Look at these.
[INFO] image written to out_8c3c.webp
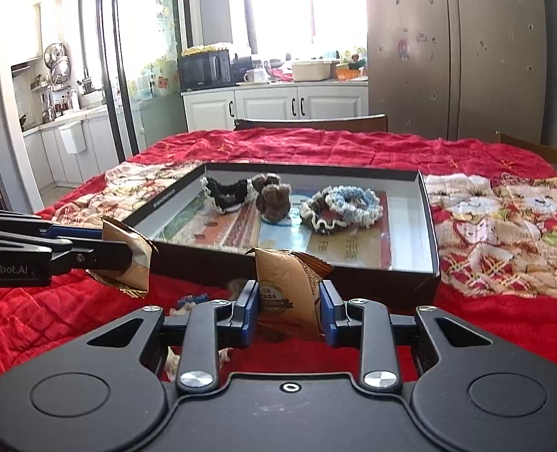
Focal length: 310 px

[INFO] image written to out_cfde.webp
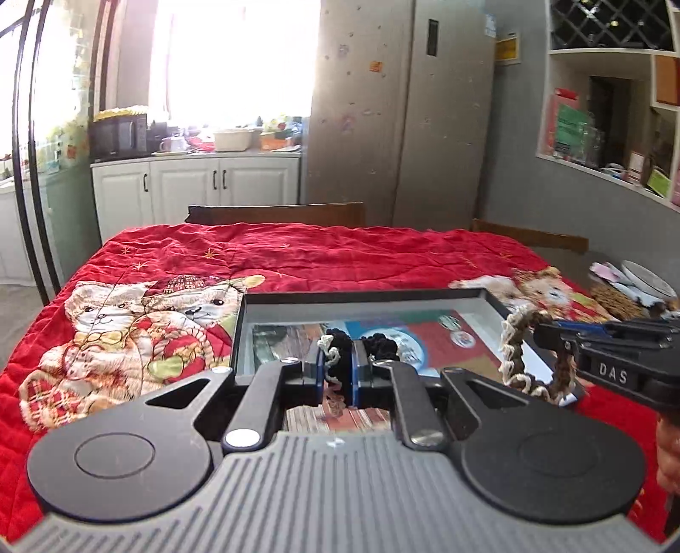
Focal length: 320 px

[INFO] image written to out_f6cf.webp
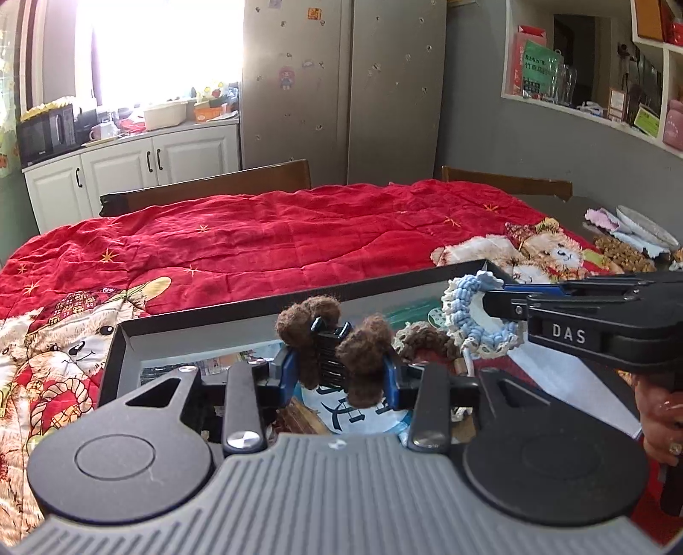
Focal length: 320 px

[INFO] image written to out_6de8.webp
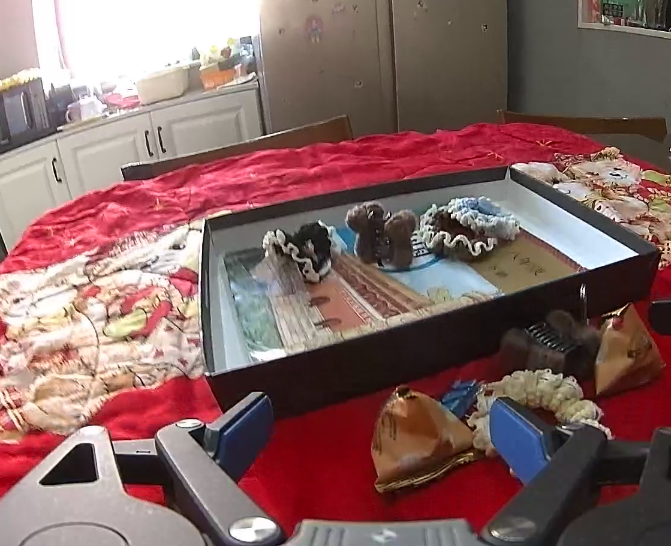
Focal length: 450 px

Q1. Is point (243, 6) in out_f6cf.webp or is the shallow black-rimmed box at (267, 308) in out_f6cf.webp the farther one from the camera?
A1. point (243, 6) in out_f6cf.webp

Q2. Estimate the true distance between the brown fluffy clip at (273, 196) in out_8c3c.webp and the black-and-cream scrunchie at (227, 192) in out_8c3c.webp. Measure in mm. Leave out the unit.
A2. 94

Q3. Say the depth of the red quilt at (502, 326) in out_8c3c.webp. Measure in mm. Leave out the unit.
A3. 189

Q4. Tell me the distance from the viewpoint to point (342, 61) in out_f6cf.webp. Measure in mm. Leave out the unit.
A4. 1094

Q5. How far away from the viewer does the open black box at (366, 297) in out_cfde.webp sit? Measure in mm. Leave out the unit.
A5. 373

